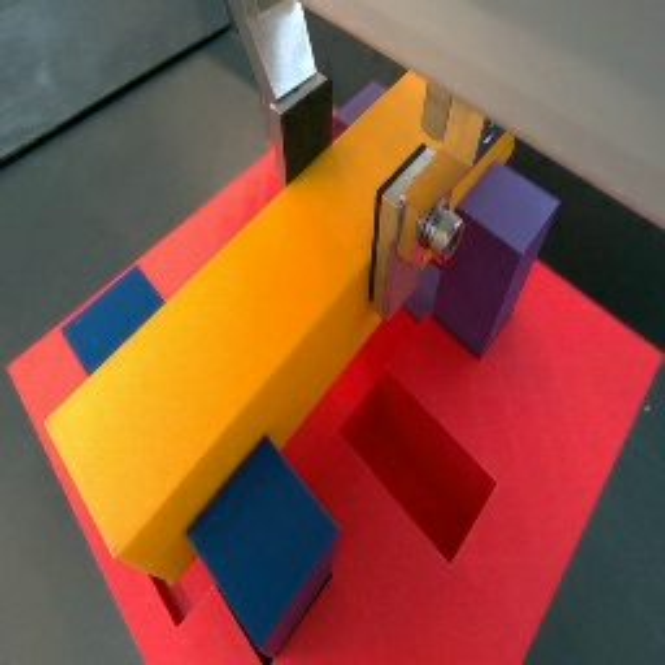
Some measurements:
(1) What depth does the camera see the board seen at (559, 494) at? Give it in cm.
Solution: 17 cm
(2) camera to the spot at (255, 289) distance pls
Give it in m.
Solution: 0.12 m
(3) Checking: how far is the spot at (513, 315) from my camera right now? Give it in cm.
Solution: 21 cm
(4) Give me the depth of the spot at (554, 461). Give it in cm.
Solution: 17 cm
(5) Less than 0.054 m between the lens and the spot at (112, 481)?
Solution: No
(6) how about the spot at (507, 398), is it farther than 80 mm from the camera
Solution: Yes
